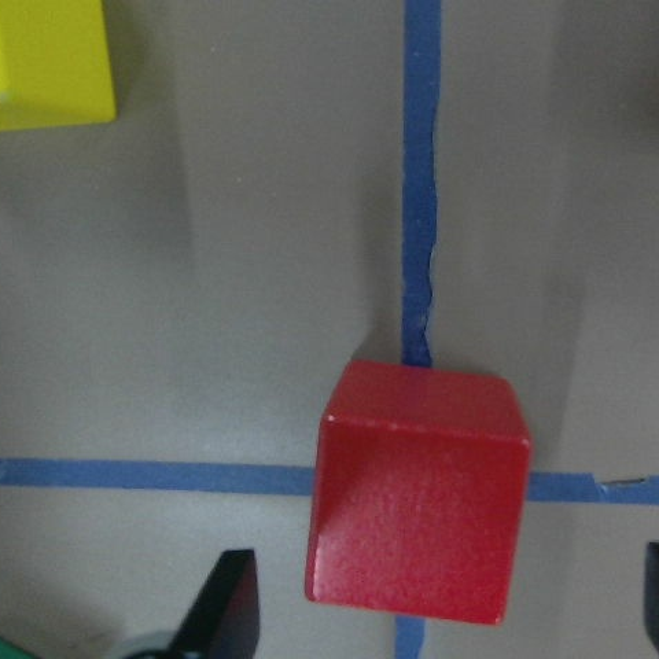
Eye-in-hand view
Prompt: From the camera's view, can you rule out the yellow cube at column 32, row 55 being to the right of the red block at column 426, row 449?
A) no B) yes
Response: B) yes

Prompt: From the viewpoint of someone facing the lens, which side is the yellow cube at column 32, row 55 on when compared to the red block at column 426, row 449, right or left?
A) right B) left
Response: A) right

